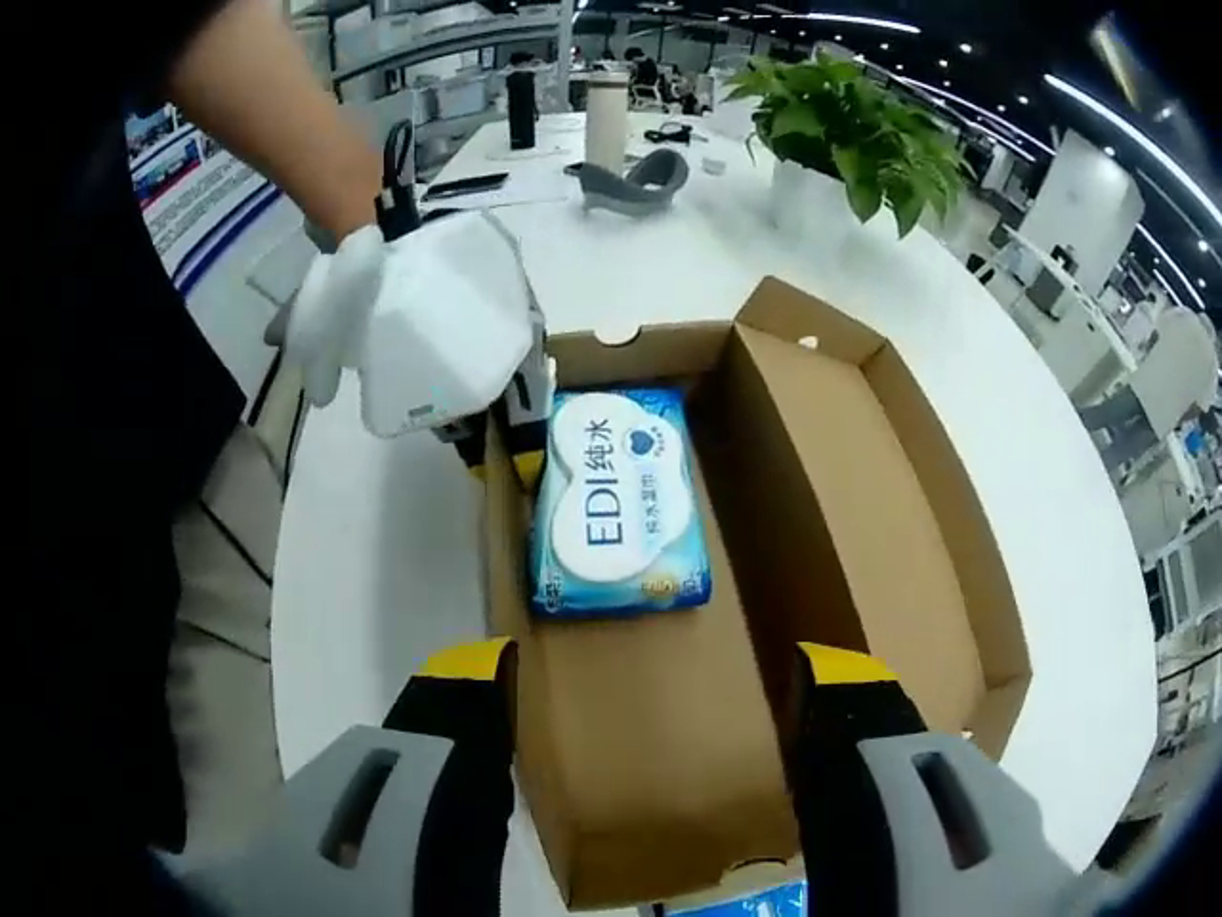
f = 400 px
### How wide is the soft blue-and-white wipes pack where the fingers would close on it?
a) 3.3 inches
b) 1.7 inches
a

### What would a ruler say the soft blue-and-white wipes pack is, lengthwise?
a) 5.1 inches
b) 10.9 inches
a

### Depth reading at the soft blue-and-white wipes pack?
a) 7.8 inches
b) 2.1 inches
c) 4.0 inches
a

